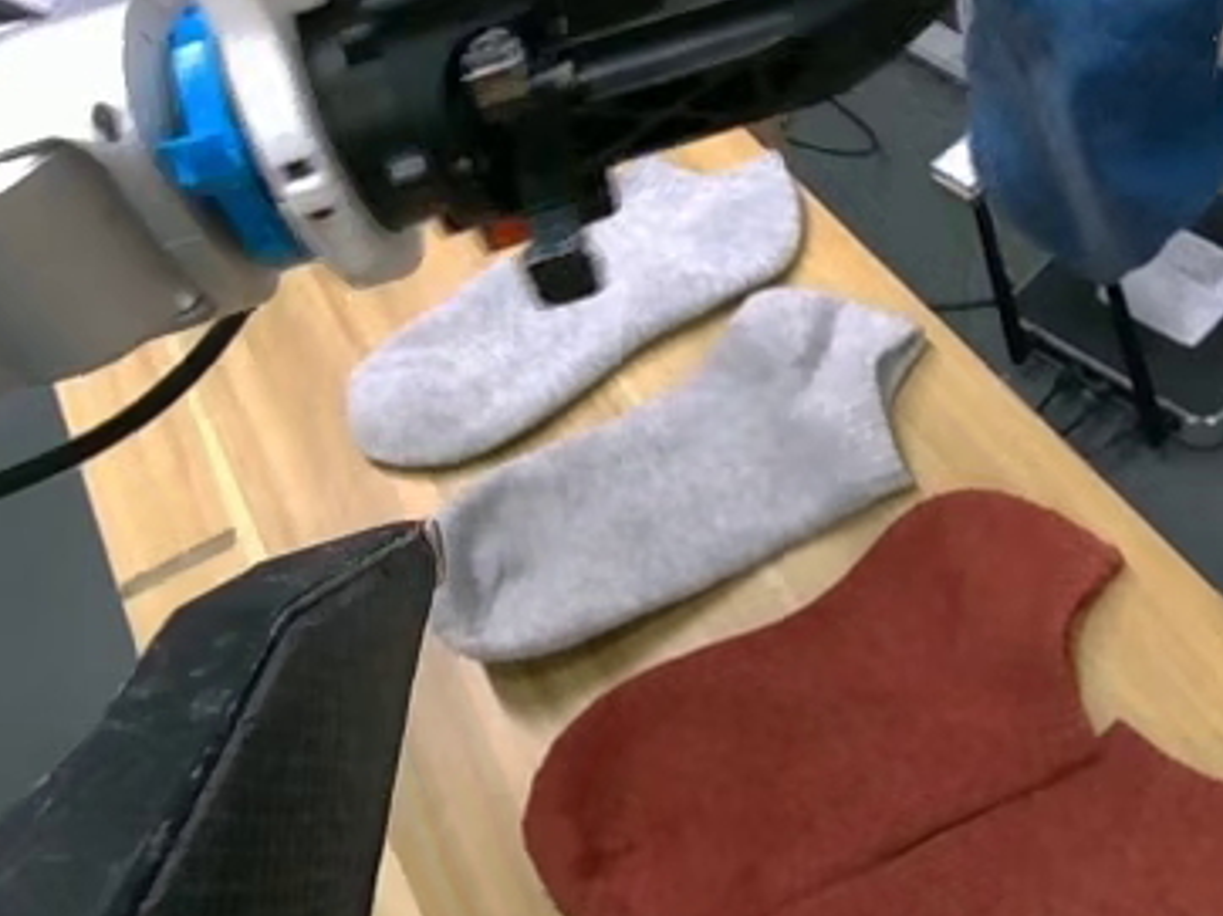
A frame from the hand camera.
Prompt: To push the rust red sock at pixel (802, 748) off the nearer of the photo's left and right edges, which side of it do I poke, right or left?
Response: left

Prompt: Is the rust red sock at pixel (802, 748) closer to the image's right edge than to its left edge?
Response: yes

